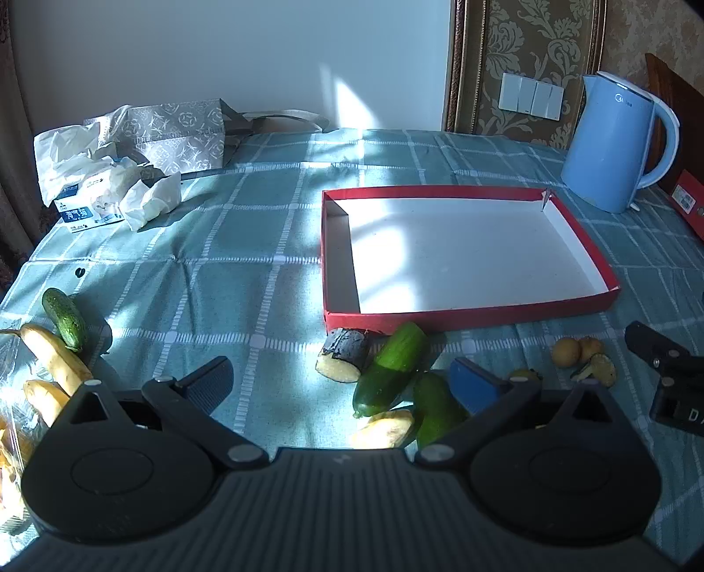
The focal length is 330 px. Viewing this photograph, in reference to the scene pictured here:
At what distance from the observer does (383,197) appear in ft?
1.262

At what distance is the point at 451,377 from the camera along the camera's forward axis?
13.2 cm

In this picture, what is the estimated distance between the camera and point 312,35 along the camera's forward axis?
0.578 metres

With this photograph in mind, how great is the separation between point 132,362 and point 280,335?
14.3 cm

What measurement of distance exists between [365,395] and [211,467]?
171 millimetres

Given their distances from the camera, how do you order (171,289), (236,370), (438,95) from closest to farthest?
(236,370) → (171,289) → (438,95)

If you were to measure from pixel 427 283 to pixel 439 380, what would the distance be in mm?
116

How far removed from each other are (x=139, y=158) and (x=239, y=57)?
358mm

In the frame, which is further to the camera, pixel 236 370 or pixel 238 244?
pixel 238 244

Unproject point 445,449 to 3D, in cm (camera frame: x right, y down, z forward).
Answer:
(2.2, 3.6, 6.1)

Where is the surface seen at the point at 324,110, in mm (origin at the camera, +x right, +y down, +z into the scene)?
(-43, -409, 721)

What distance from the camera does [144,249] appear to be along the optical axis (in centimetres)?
36.3

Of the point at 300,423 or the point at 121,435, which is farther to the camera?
the point at 300,423

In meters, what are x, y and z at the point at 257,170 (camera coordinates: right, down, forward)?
(-0.132, -0.170, 0.483)

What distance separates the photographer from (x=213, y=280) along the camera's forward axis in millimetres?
320

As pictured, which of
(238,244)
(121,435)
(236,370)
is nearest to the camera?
(121,435)

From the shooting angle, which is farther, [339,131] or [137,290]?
[339,131]

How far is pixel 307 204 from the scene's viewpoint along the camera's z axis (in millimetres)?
415

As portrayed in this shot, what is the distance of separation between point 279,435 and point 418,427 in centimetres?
9.6

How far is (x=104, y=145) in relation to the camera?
1.312 ft

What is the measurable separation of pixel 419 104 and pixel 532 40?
0.328 metres

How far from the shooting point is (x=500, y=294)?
299mm

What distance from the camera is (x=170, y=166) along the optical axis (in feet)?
1.532
